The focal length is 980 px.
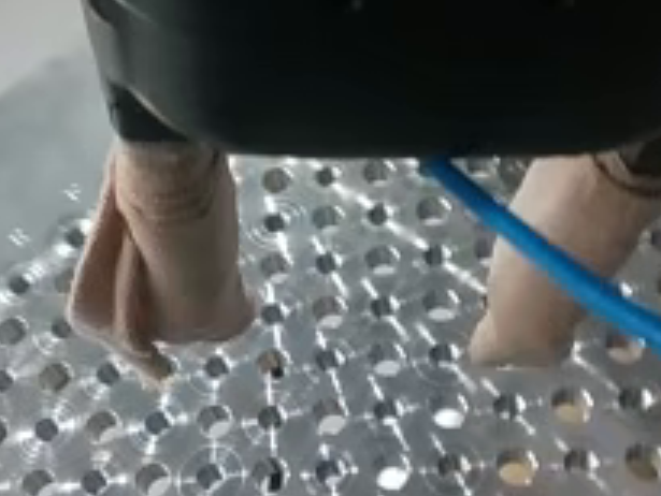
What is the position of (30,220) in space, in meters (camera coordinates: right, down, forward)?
(-0.086, -0.008, 0.278)

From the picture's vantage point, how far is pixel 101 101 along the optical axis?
0.978ft

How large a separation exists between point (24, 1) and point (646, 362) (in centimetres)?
127.0

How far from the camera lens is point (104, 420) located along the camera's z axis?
0.243m

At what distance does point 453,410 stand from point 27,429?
0.106m

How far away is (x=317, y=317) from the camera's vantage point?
0.252m

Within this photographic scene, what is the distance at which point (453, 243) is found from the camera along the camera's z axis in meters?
0.256

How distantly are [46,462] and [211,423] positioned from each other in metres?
0.041

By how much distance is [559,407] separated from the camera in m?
0.234

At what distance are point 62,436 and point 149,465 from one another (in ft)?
0.081

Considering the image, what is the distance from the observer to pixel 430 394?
235mm

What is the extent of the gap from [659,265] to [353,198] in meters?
0.081

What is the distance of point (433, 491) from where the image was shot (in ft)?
0.732

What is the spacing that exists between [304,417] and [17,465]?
0.236 ft

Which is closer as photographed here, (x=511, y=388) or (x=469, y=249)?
(x=511, y=388)

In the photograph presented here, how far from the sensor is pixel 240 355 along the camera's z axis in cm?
24.7

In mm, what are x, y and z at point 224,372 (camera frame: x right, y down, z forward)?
(-27, 32, 250)

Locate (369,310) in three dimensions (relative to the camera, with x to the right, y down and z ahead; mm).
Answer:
(10, 16, 249)

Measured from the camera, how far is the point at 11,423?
0.807 ft
